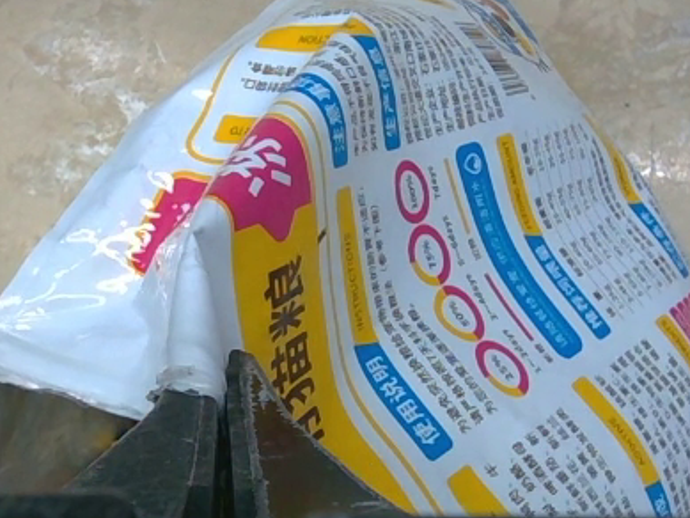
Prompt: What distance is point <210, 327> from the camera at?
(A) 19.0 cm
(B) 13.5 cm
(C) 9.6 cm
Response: B

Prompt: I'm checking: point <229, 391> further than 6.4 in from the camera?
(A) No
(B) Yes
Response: A

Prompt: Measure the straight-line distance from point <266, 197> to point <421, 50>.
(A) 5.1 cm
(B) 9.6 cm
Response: B

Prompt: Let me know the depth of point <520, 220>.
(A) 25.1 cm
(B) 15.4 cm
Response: A

